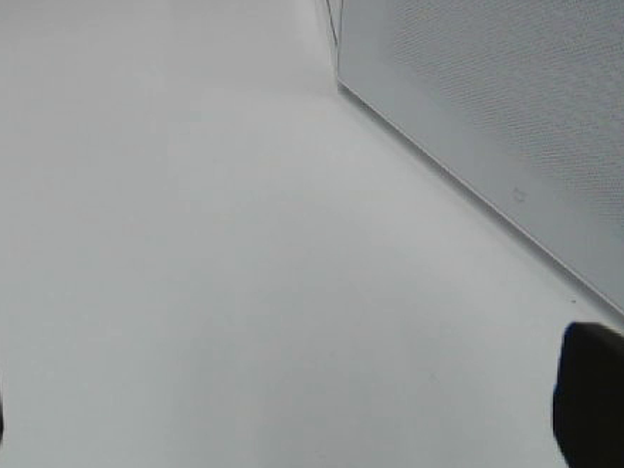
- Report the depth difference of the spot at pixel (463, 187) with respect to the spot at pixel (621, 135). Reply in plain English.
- The additional distance from the camera to the spot at pixel (463, 187), beyond the spot at pixel (621, 135), is 12.4 cm.
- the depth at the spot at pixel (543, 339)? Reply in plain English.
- The spot at pixel (543, 339) has a depth from the camera of 40.8 cm.
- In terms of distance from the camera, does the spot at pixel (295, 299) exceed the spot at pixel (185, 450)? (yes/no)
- yes
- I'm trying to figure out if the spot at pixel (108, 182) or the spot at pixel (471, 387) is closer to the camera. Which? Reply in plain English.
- For the spot at pixel (108, 182) versus the spot at pixel (471, 387), closer to the camera is the spot at pixel (471, 387).
